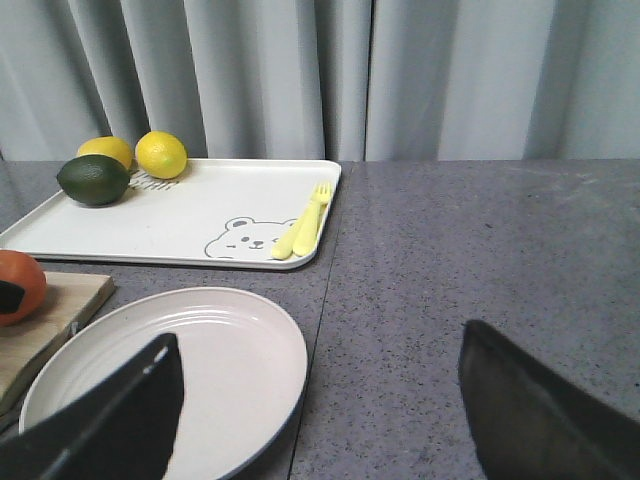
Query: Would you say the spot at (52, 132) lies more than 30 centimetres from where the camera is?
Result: yes
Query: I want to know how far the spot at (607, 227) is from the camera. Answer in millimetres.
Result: ~538 millimetres
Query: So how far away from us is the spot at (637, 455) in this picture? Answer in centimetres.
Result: ~6.4 centimetres
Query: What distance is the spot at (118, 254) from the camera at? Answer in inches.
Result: ~20.7 inches
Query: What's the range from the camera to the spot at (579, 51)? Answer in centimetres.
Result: ~64.9 centimetres
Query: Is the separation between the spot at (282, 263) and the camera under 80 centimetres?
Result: yes
